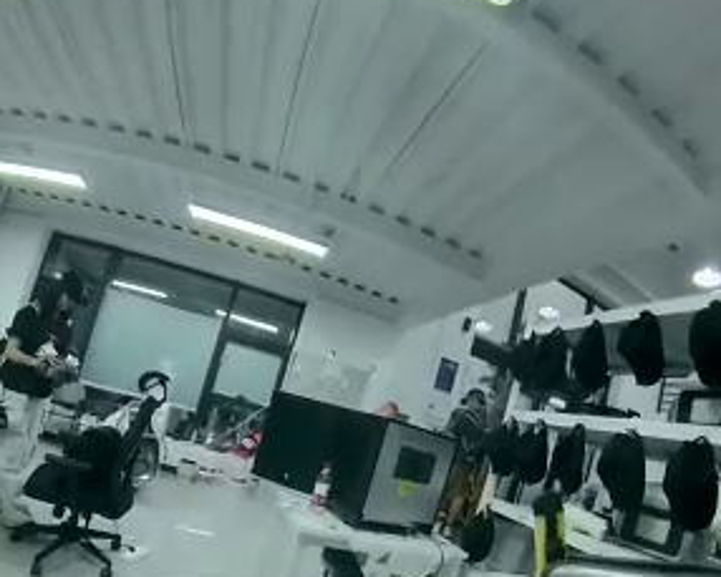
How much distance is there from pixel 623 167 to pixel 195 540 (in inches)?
138.68

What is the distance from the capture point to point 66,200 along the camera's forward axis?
4.217m

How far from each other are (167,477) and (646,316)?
13.807 feet

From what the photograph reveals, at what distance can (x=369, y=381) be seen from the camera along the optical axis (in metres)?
4.414

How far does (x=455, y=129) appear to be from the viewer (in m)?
2.234

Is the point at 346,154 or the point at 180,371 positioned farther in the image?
the point at 180,371

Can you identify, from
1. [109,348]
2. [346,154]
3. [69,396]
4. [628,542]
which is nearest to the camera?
[628,542]

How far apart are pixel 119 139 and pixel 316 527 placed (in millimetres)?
3134

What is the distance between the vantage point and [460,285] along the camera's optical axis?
13.155ft

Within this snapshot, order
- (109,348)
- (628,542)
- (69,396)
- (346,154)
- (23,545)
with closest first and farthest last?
(628,542), (23,545), (346,154), (69,396), (109,348)

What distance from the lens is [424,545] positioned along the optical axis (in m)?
1.322

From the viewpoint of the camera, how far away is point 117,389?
3946 mm

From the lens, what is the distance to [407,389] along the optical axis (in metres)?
4.919

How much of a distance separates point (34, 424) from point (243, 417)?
273.7 centimetres

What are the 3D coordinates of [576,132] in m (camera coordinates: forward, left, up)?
(1.916, -1.075, 0.850)

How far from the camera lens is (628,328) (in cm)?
119.8

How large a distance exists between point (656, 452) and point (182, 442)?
4.387 meters

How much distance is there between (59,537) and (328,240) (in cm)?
334.6

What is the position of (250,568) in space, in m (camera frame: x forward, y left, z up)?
(1.907, 0.703, -1.741)

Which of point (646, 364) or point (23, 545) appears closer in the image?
point (646, 364)

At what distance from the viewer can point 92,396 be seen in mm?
3804

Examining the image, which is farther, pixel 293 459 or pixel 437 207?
pixel 437 207

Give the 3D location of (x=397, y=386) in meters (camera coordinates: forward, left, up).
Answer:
(4.882, -0.492, -1.255)
